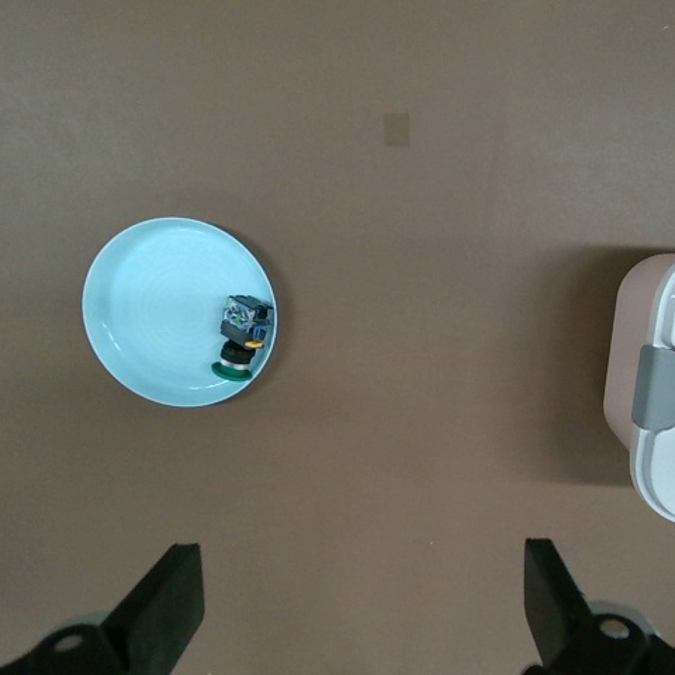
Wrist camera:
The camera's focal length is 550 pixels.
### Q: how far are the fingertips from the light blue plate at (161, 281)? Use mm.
446

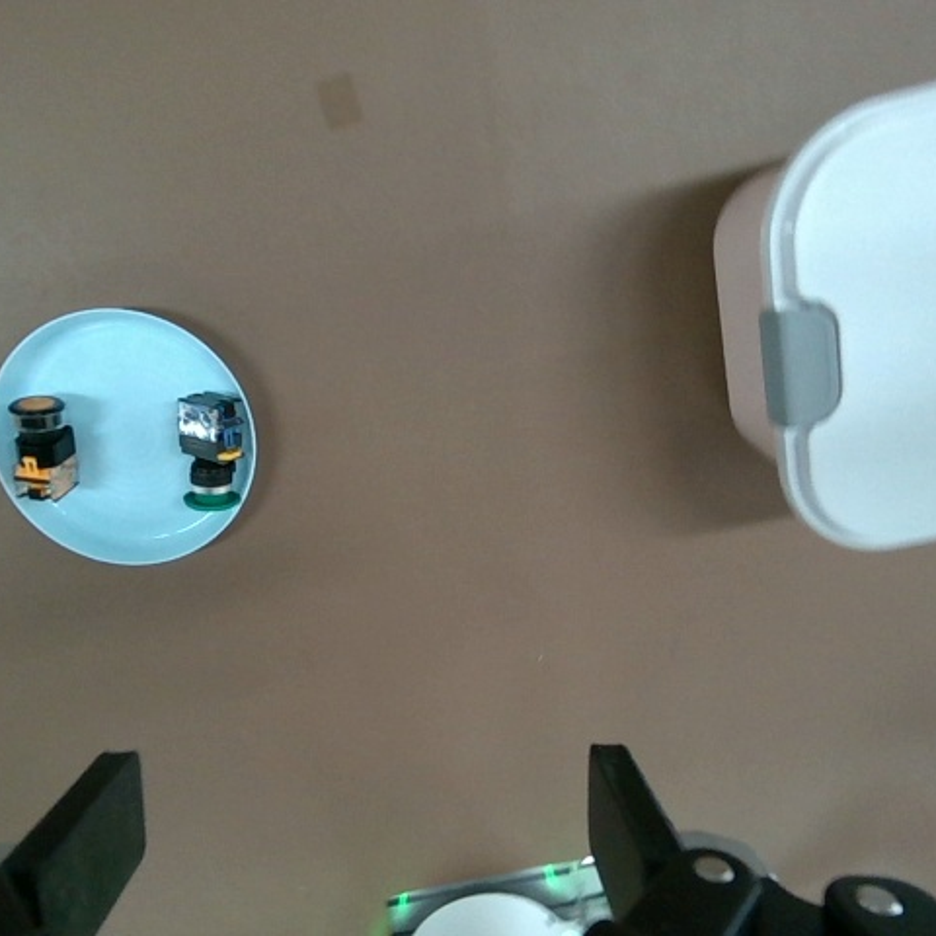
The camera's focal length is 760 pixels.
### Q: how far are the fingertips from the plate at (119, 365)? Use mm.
435

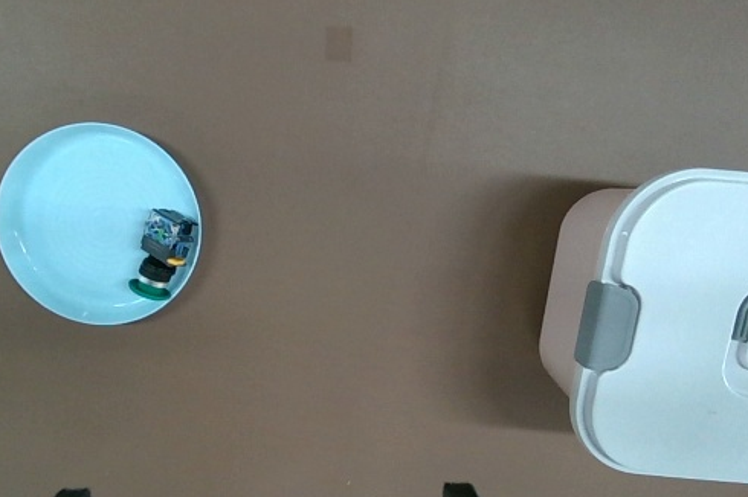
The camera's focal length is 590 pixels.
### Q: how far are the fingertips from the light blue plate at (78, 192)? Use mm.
449

